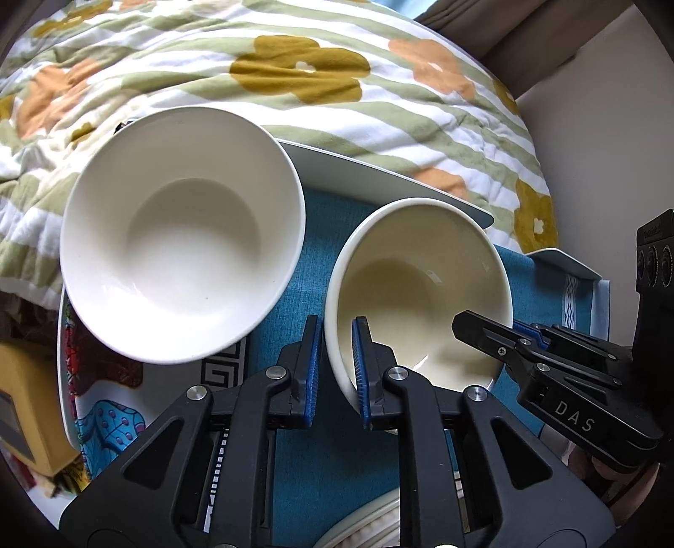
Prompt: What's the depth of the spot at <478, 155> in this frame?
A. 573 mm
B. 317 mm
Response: A

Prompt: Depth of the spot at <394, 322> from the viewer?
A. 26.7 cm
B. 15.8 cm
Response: B

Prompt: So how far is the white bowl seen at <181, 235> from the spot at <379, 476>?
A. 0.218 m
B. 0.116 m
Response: A

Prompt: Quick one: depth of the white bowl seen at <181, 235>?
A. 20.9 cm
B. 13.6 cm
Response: B

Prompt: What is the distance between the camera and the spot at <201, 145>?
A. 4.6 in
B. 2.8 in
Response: A

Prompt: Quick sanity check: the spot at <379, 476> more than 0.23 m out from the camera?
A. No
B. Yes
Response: A

